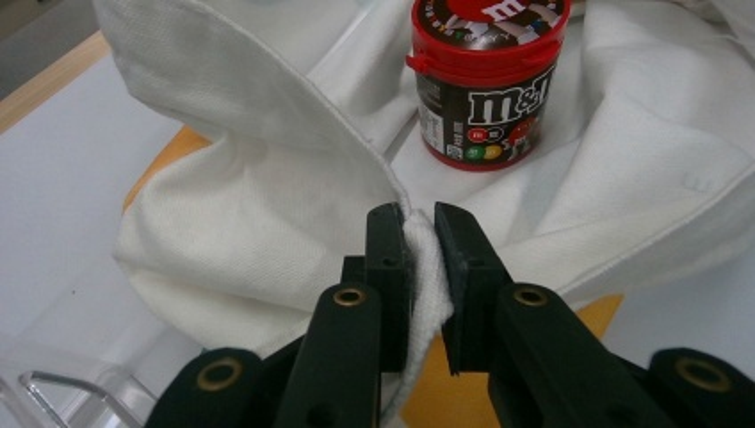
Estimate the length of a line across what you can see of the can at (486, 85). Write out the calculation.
Actual span: about 5.6 cm
Edge pixels: (417, 85), (549, 85)
Apparent span = 549 - 417 = 132 px
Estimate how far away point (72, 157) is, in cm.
26.4
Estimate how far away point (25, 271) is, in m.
0.217
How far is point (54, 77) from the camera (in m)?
0.361
